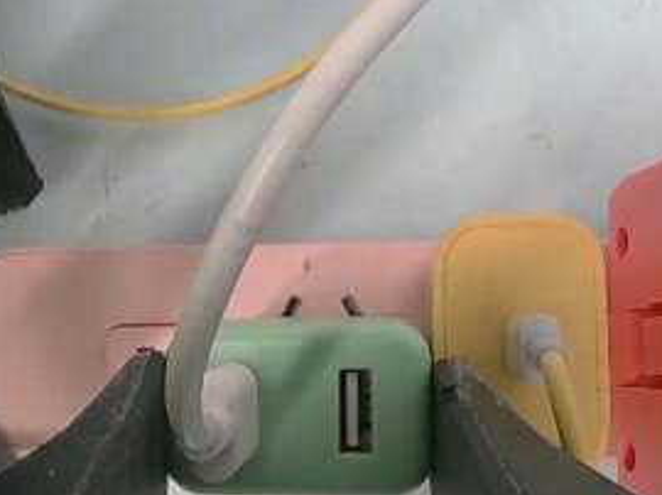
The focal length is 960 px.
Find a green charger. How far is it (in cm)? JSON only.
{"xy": [342, 383], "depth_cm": 14.1}
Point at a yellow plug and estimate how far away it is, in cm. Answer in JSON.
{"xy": [506, 265], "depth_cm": 15.7}
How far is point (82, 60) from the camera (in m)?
0.248
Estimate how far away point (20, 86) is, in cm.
24.6
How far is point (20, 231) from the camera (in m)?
0.239
